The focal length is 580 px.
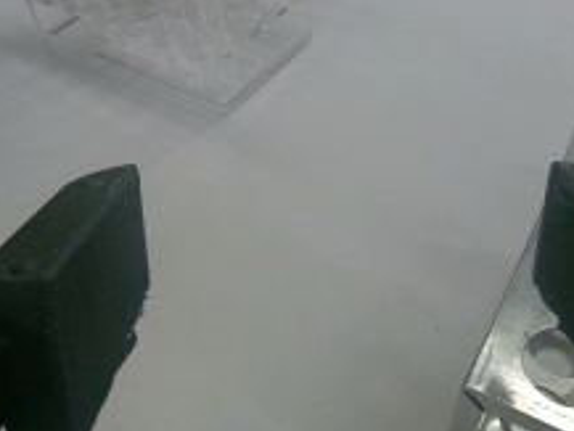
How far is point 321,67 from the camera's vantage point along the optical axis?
12.72 inches

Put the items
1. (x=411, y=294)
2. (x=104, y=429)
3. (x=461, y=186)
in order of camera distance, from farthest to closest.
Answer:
(x=461, y=186)
(x=411, y=294)
(x=104, y=429)

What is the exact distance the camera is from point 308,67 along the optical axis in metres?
0.324

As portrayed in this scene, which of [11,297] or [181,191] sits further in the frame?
[181,191]

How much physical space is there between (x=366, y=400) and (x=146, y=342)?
8.5 cm

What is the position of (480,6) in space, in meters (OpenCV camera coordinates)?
(0.120, -0.130, 0.351)

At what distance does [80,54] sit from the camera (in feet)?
1.157

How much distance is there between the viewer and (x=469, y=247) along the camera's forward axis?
0.772ft

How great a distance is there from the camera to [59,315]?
0.071 meters

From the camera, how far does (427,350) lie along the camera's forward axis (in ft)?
0.683

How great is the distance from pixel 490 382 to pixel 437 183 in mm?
147

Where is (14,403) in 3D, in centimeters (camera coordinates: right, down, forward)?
(-3.4, 2.4, 7.3)

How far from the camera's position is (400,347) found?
0.210 meters

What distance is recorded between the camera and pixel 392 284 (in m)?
0.227

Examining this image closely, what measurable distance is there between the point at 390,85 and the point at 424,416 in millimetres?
179

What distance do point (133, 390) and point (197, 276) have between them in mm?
51

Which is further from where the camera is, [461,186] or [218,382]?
[461,186]

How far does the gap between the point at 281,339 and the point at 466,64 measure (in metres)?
0.192

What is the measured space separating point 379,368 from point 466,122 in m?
0.140

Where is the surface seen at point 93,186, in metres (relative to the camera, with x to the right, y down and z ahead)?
(-0.031, -0.005, 0.092)

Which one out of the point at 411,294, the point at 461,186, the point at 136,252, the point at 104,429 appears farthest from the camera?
the point at 461,186

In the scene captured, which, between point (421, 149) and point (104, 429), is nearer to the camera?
point (104, 429)

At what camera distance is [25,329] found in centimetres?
7.0
